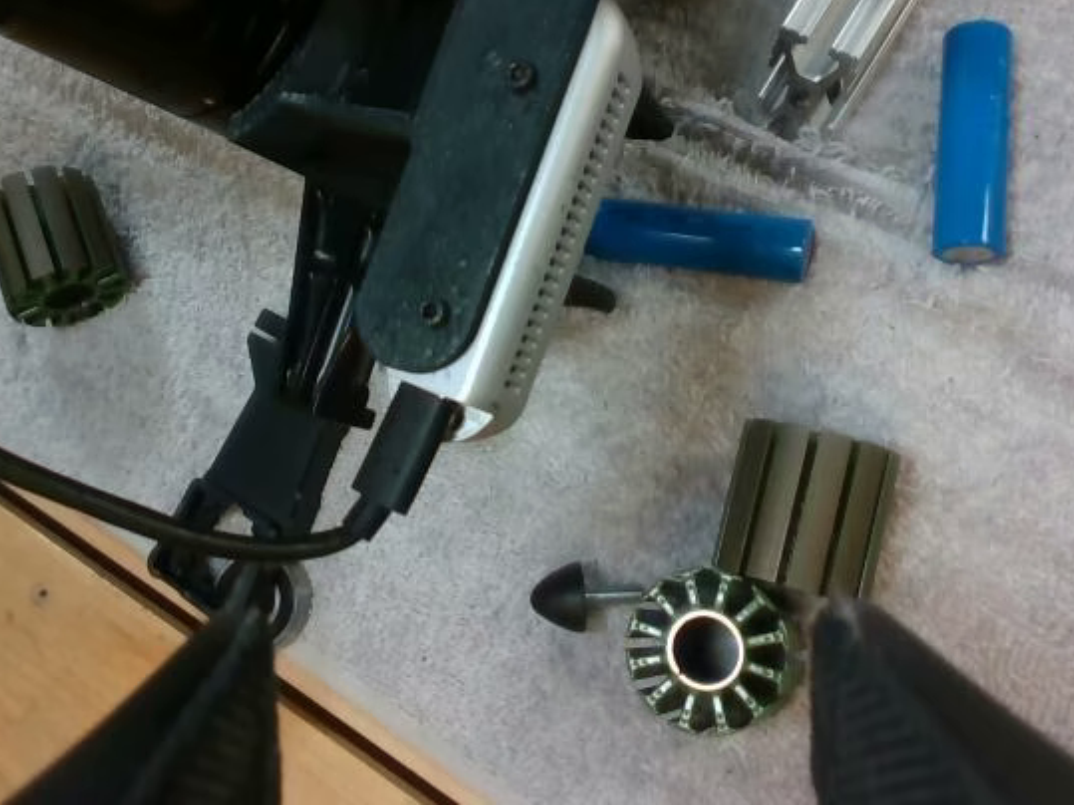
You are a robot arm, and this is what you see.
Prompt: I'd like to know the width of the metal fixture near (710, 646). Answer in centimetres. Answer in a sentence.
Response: From the image, the width of the metal fixture near (710, 646) is estimated at 3.9 centimetres.

